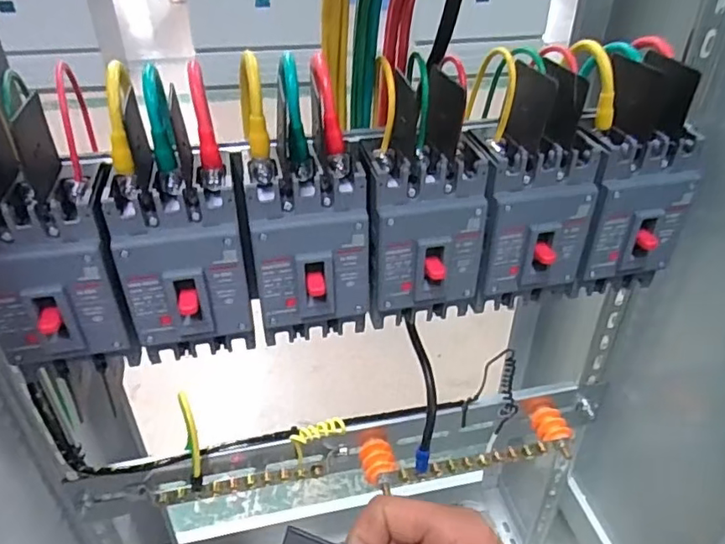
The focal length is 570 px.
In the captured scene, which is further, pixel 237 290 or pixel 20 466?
pixel 20 466

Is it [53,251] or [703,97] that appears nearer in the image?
[53,251]

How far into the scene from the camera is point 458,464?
587 mm

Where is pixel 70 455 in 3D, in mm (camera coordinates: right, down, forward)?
(-264, 166, 513)

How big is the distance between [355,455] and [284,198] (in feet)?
1.141

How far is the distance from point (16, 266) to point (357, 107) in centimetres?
23.8

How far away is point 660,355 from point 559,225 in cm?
31.7

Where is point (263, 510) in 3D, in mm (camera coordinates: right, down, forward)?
(-174, 417, 989)

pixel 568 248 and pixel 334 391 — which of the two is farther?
pixel 334 391

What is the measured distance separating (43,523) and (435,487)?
625 mm

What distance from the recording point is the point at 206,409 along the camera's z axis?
119.2 cm

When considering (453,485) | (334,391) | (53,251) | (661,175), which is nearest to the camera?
(53,251)

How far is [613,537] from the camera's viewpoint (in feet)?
2.203

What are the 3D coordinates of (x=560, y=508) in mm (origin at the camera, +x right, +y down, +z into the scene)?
(272, 325, 780)

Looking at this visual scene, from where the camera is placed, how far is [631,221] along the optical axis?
1.345 ft

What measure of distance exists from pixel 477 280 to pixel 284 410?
2.724 feet

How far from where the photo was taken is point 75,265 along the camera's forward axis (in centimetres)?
33.3

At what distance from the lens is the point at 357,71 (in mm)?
385

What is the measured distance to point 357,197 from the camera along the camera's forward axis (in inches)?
14.28

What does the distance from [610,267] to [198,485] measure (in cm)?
42.7

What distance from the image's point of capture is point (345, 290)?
1.280 ft

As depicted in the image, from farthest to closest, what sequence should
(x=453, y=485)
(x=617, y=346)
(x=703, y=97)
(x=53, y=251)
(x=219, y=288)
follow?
1. (x=453, y=485)
2. (x=617, y=346)
3. (x=703, y=97)
4. (x=219, y=288)
5. (x=53, y=251)

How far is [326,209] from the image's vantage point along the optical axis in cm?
36.4
